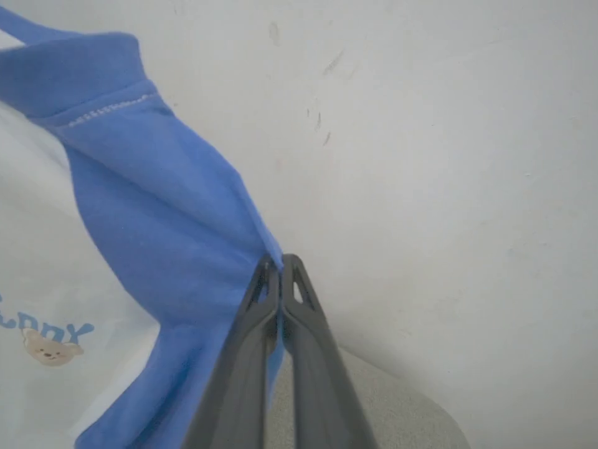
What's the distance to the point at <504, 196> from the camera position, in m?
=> 0.335
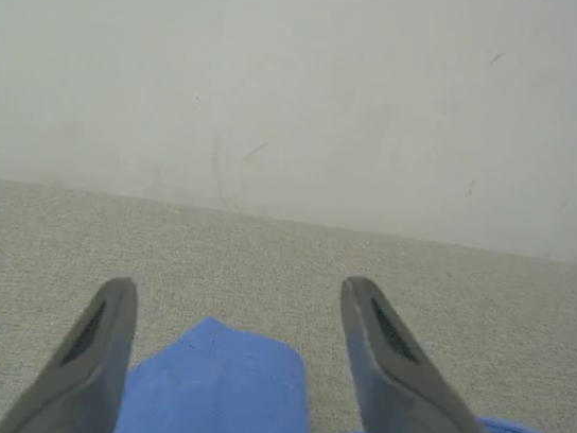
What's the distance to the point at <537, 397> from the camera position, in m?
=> 0.265
